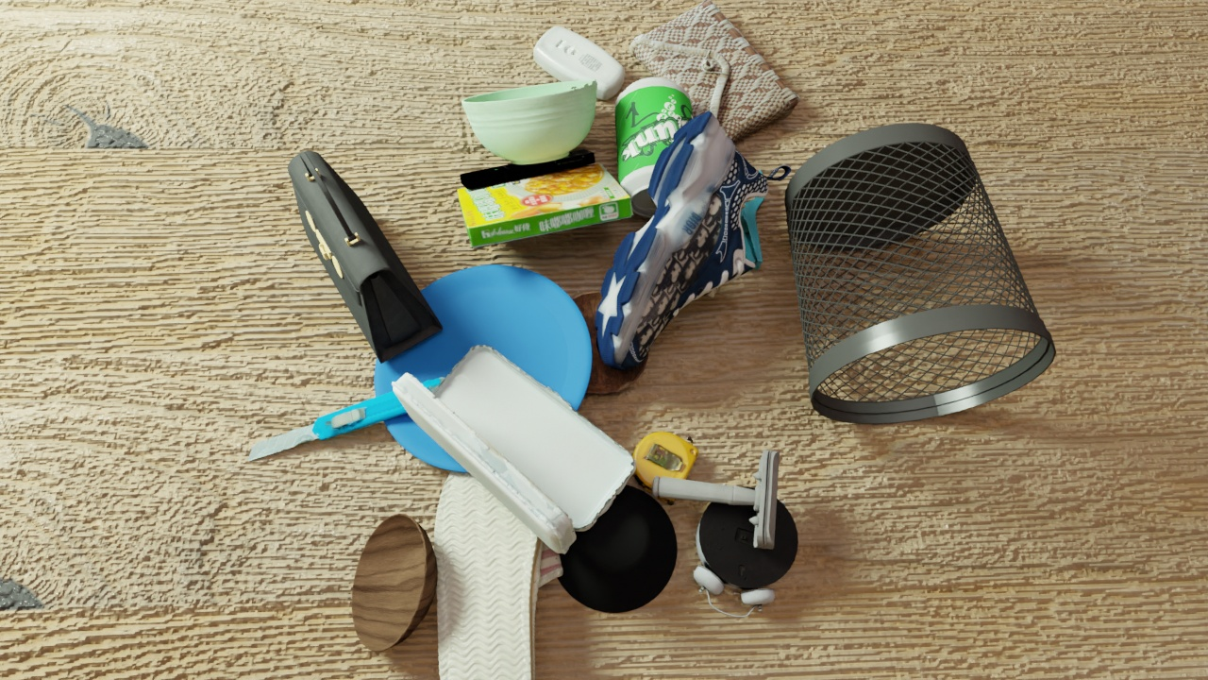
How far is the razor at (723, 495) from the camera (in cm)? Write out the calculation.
Edge pixels: (652, 493), (776, 493)
Physical size across the view ≈ 11.7 cm
Apparent size = 776 − 652 = 124 px
Focal length ≈ 870 px
Distance = focal length × physical size ÷ apparent size = 870 × 11.7 ÷ 124 = 82.1 cm
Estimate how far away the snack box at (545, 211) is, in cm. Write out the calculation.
Edge pixels: (463, 219), (622, 188)
Physical size across the view ≈ 17.2 cm
Apparent size = √((622 − 463)² + (219 − 188)²) = 162 px
Distance = focal length × physical size ÷ apparent size = 870 × 17.2 ÷ 162 = 92.4 cm
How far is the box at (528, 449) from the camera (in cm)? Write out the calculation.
Edge pixels: (397, 378), (572, 542)
Physical size across the view ≈ 21.5 cm
Apparent size = √((572 − 397)² + (542 − 378)²) = 240 px
Distance = focal length × physical size ÷ apparent size = 870 × 21.5 ÷ 240 = 77.9 cm
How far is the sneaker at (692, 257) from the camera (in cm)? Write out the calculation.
Edge pixels: (718, 121), (607, 366)
Physical size across the view ≈ 27.1 cm
Apparent size = √((718 − 607)² + (366 − 121)²) = 269 px
Distance = focal length × physical size ÷ apparent size = 870 × 27.1 ÷ 269 = 87.6 cm
